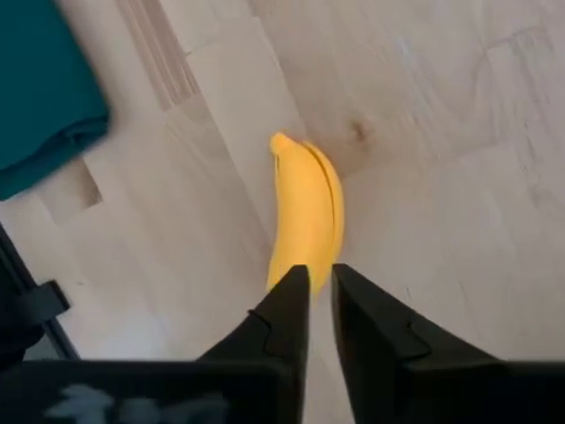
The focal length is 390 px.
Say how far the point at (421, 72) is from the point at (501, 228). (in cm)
The distance is about 9.2cm.
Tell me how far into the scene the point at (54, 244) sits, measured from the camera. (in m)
It's 0.274m away.
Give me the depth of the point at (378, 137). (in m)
Looks like 0.206m.
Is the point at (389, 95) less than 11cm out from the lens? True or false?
false
